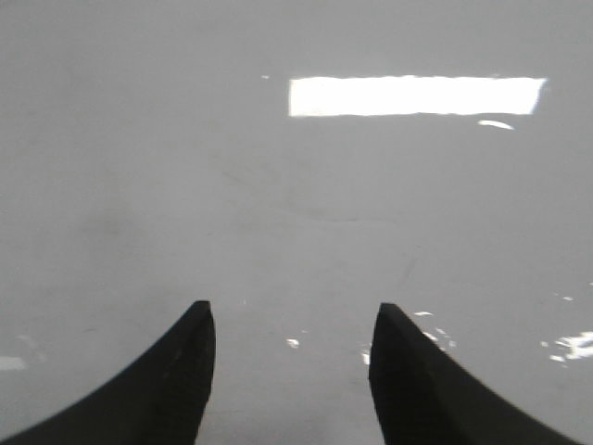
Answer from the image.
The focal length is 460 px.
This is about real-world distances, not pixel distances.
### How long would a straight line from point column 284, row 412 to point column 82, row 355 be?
8.5 centimeters

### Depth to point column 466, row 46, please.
22.7 centimeters

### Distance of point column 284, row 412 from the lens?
18.9 centimeters

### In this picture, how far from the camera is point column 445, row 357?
8.8 centimeters

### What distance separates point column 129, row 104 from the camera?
21.1 centimeters

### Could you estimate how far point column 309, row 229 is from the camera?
20.3 centimeters

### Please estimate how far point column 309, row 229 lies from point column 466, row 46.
12.1 centimeters

